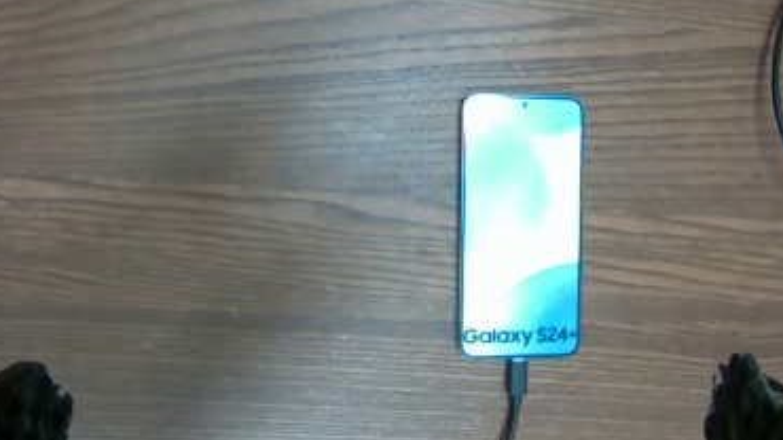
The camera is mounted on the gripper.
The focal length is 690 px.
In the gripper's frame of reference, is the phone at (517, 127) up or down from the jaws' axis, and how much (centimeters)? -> Down by 9.3cm
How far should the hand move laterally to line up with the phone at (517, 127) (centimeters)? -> Right by 7.3cm
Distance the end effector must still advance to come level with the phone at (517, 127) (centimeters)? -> About 31.0cm
